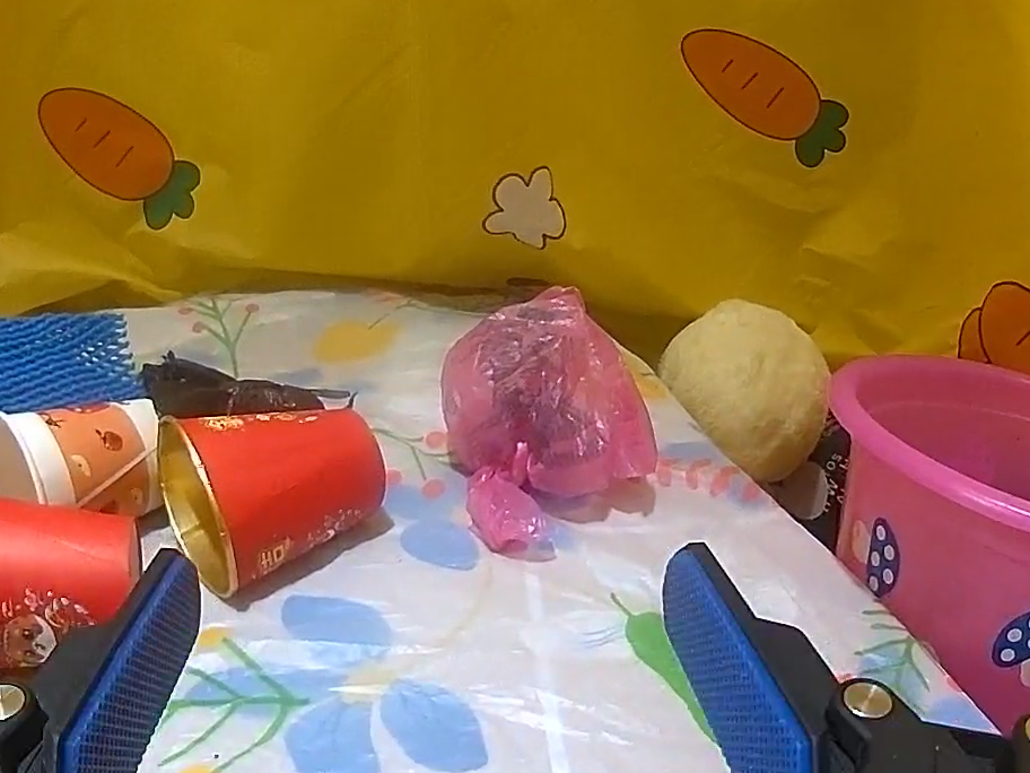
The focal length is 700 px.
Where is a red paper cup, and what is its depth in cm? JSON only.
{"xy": [253, 487], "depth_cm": 26.0}
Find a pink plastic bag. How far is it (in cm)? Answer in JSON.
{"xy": [542, 400], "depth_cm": 31.6}
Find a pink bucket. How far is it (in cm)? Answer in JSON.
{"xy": [1012, 589], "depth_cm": 18.6}
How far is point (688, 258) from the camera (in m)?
0.56
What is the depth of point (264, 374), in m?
0.48
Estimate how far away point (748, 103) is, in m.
0.53
